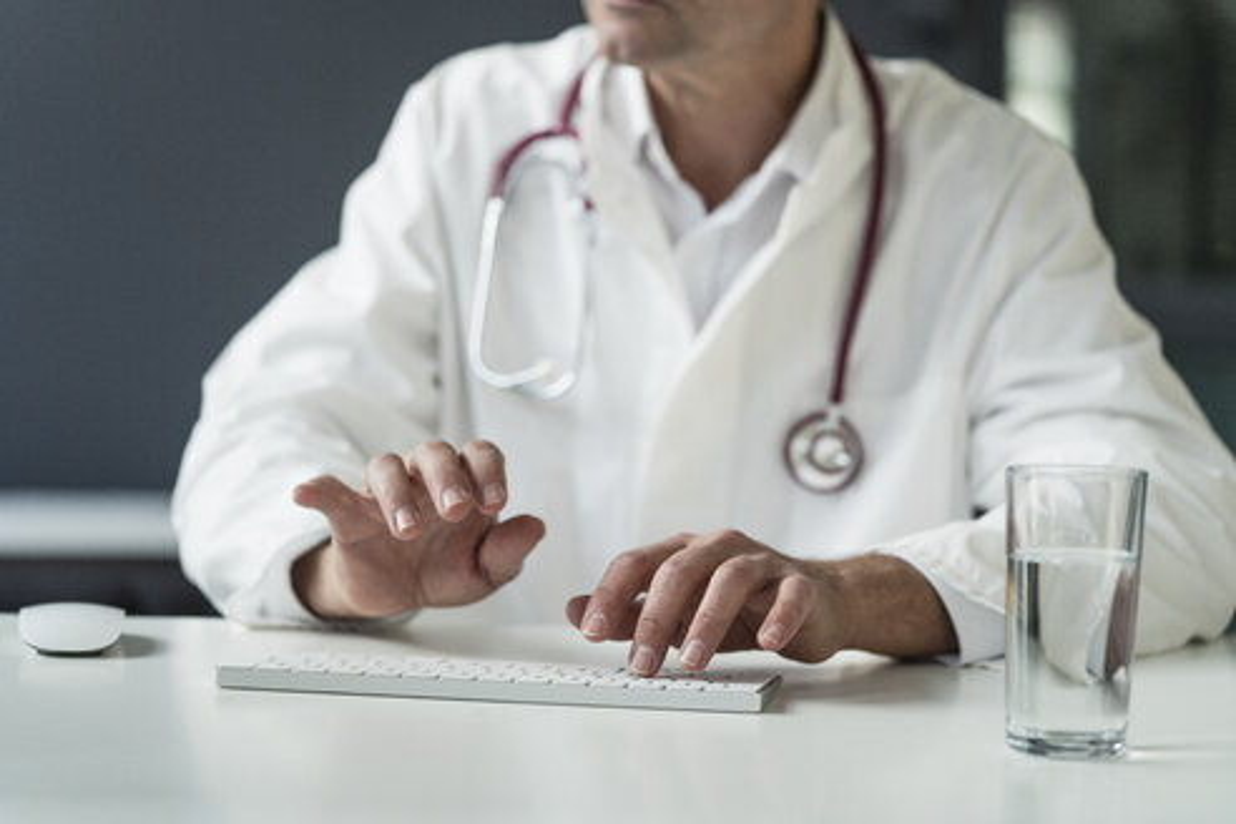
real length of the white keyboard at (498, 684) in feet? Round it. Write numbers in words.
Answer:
one foot
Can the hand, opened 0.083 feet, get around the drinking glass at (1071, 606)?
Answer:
no
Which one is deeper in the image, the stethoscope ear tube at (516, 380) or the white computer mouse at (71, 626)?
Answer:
the stethoscope ear tube
